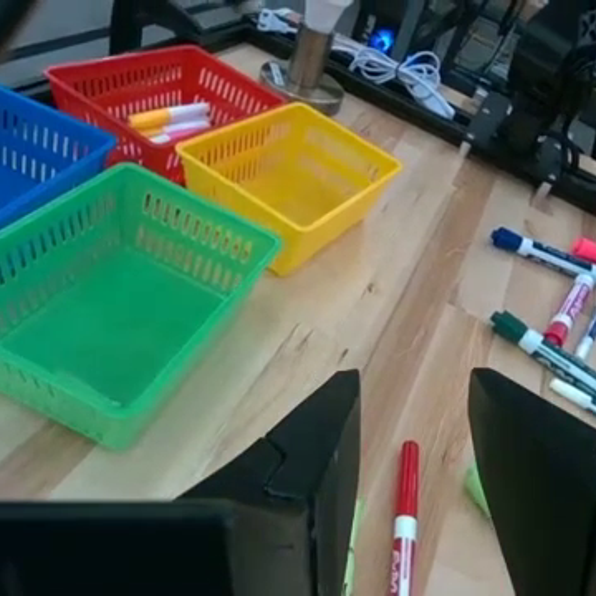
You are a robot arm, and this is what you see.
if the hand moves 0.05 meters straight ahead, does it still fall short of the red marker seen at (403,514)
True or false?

True.

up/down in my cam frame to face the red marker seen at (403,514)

Direction: down.

